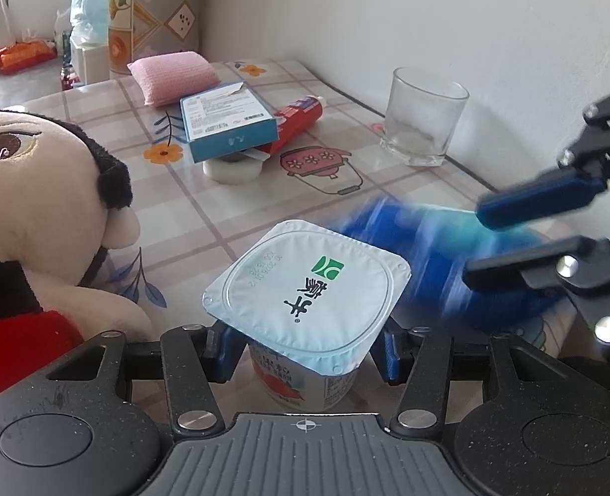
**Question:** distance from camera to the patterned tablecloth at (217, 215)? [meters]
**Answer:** ~0.251 m

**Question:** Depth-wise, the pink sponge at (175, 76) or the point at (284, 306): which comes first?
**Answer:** The point at (284, 306)

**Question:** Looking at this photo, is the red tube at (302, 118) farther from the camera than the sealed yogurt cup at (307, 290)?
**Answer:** Yes

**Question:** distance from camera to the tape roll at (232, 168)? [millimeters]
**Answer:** ~274 mm

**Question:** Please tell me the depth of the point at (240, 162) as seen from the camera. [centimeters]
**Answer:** ~27.8 cm

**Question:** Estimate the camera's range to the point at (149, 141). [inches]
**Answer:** ~12.1 in

